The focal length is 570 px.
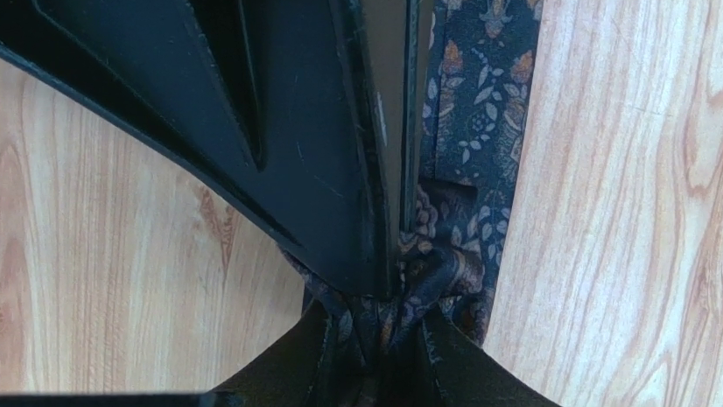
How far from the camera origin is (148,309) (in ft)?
0.549

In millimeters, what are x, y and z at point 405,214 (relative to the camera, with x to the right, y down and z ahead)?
(9, 2, 111)

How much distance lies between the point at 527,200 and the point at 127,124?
10.3 centimetres

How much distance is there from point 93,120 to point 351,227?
97 mm

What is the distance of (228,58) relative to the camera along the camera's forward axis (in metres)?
0.085

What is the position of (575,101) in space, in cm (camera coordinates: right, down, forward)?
(5.7, -2.7, 15.0)

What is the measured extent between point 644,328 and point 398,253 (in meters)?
0.087

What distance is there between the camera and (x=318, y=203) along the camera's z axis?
102mm

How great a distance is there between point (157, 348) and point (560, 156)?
128 millimetres

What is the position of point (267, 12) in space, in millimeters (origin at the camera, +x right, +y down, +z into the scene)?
(-13, -26, 80)

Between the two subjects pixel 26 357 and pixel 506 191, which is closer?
pixel 506 191

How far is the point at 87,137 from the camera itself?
0.531 ft

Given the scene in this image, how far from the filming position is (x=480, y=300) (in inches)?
6.03

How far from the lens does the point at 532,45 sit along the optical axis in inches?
5.64

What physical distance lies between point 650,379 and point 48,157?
0.600 ft

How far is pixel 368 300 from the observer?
0.118 meters

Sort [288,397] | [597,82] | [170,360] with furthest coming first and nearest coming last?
[170,360], [597,82], [288,397]

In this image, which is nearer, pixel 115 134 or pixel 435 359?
pixel 435 359

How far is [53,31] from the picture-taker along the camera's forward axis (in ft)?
0.299

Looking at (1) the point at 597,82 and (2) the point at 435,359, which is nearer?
(2) the point at 435,359

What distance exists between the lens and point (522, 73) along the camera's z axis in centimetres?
14.4

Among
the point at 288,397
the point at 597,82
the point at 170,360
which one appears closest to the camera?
the point at 288,397
